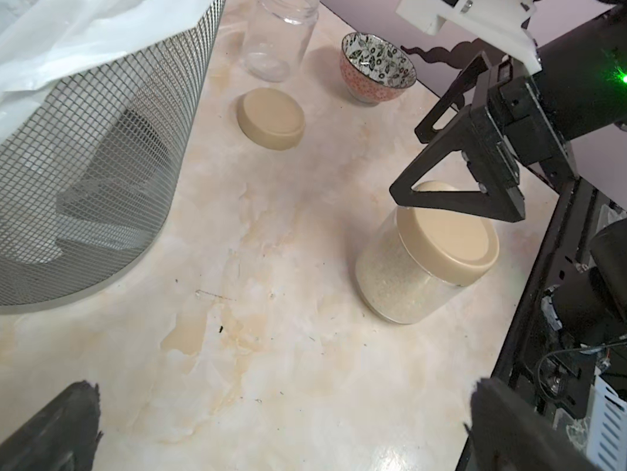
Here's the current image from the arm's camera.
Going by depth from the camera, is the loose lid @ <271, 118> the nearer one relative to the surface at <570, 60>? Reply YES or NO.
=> NO
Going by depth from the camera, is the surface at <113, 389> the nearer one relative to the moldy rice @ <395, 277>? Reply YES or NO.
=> YES
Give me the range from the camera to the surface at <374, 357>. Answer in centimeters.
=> 36.3 cm
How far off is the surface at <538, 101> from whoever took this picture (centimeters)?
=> 21.7 cm
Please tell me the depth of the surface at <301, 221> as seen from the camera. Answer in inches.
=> 15.9 in
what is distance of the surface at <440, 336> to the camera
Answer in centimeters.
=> 40.4 cm
